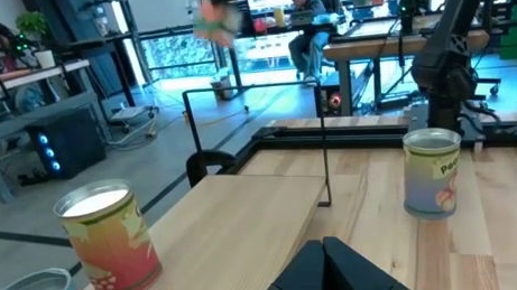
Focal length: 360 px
Input: Do you know how wide the small can at (431,142) is, in centimeters?
Output: Around 5.9cm.
Input: The small can at (431,142) is how far from the camera, in centimeters?
Output: Around 45.9cm.
Input: Need the small can at (431,142)'s length. (Unit: centimeters)
Output: Around 11.6cm.
